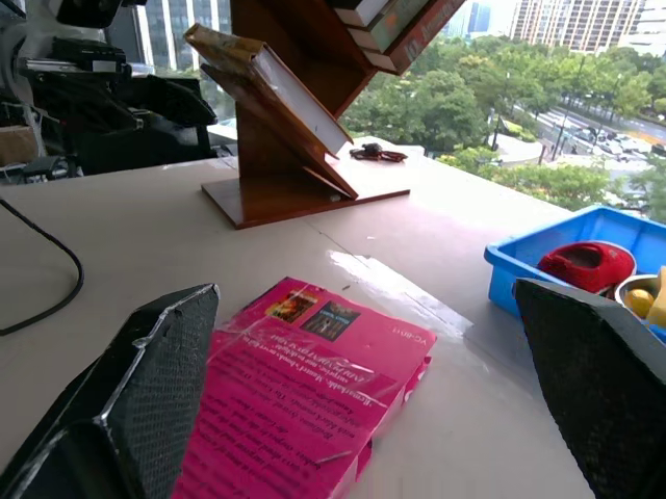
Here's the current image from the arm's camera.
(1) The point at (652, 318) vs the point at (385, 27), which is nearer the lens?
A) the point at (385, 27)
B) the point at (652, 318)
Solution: B
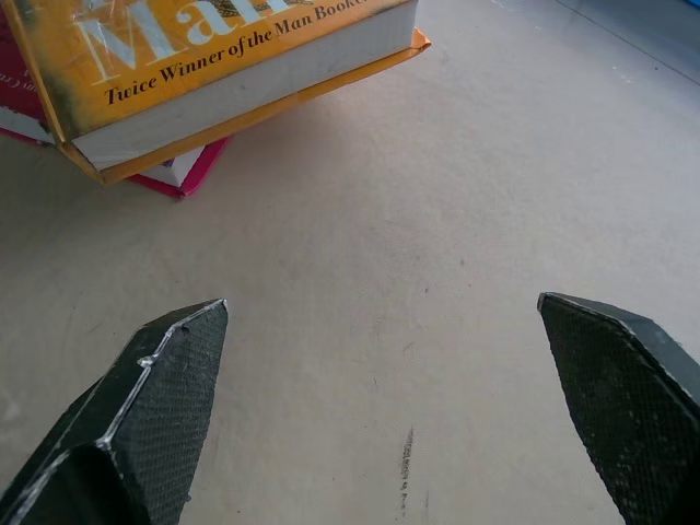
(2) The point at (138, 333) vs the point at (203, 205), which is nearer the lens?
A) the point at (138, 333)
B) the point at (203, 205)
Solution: A
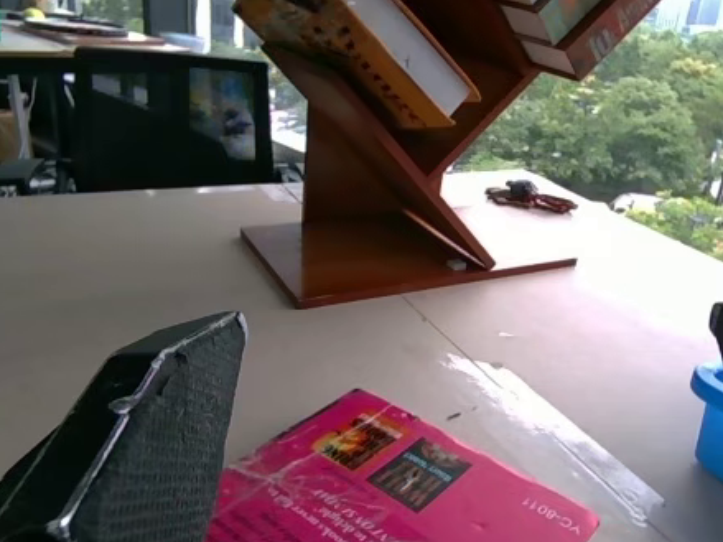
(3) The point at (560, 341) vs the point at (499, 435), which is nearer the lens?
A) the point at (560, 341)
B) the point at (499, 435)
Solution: B
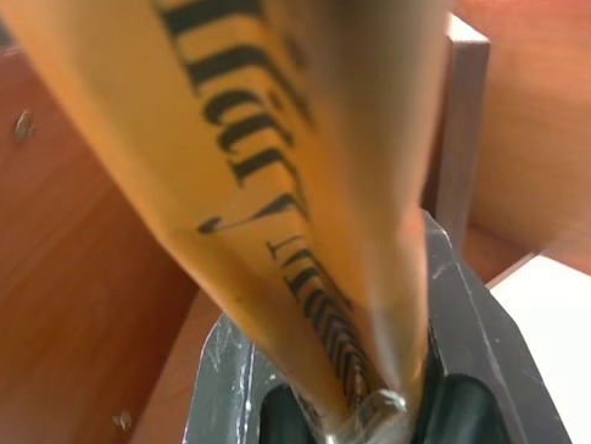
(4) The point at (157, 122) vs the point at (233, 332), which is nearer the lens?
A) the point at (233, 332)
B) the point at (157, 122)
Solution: B
